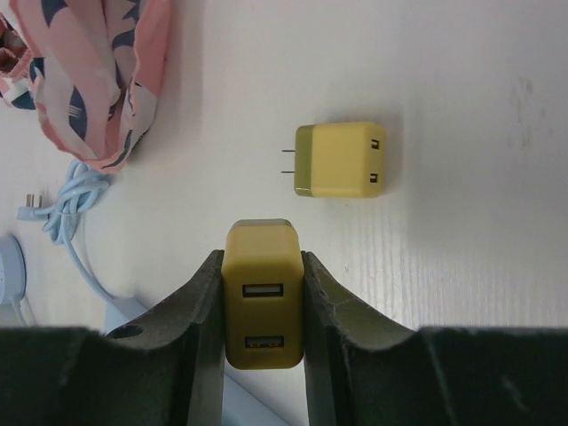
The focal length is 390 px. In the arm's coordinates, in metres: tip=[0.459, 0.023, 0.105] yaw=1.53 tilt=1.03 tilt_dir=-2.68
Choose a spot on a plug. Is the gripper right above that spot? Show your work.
Plug: pixel (340, 150)
Spot straight below the gripper: (367, 238)
Error right in the image ≈ -0.003 m
Error up in the image ≈ 0.048 m
Image right, in the arm's axes = (cos(yaw), sin(yaw)) = (cos(1.53), sin(1.53)) = (0.041, 0.999)
Image up, in the arm's axes = (-sin(yaw), cos(yaw)) = (-0.999, 0.041)
Move = error right · image right + error up · image up = -0.003 · (0.041, 0.999) + 0.048 · (-0.999, 0.041) = (-0.048, -0.001) m
Target = tip + move = (0.459, 0.023) + (-0.048, -0.001) = (0.411, 0.022) m
Distance to move = √((-0.048)² + (-0.001)²) = 0.048 m
Lined up (within 0.02 m)? 0.048 ≥ 0.02, so no
